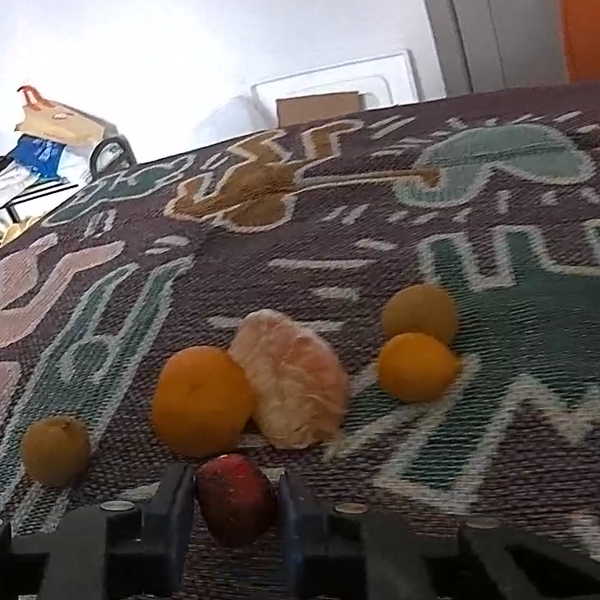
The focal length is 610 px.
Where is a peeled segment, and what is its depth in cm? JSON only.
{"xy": [298, 381], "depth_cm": 20.9}
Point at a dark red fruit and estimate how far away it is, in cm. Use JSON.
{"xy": [239, 507], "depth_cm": 12.3}
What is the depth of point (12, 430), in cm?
26.7
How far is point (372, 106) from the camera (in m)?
1.588
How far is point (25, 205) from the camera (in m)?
1.938
